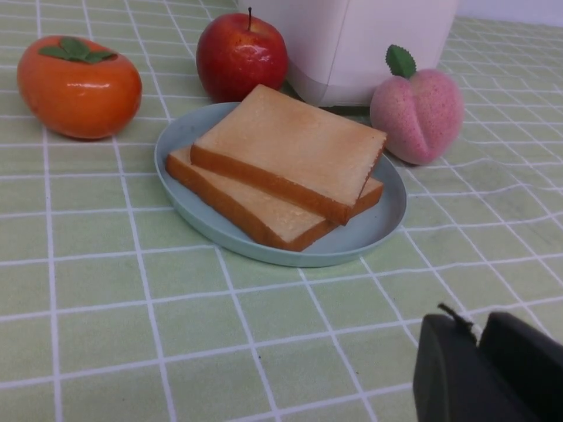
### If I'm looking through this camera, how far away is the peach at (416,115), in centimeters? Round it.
43 cm, roughly.

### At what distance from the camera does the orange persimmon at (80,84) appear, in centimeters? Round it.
About 35 cm.

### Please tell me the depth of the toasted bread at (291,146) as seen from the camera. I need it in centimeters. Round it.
The toasted bread at (291,146) sits about 37 cm away.

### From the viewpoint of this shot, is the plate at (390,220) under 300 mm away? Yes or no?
no

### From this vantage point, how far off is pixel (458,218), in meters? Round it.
Somewhere near 0.42 m.

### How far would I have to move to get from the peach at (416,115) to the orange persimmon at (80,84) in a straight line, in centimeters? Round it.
Roughly 25 cm.

